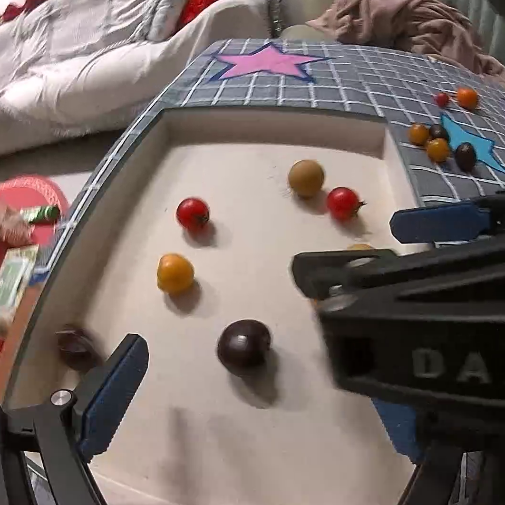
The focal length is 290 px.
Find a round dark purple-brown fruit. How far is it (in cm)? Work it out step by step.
Location: (244, 343)
Opposite edges: (217, 357), (270, 333)
Apparent span = sqrt((270 - 217)^2 + (357 - 333)^2) = 58 px
True span: about 2.6 cm
Depth = focal length * true span / apparent span = 290 * 2.6 / 58 = 13.0 cm
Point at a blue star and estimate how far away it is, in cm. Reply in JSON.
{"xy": [458, 134], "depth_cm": 26.8}
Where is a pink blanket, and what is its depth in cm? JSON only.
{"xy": [389, 29], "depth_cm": 67.0}
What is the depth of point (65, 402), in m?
0.07
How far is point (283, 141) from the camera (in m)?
0.25
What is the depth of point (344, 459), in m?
0.11
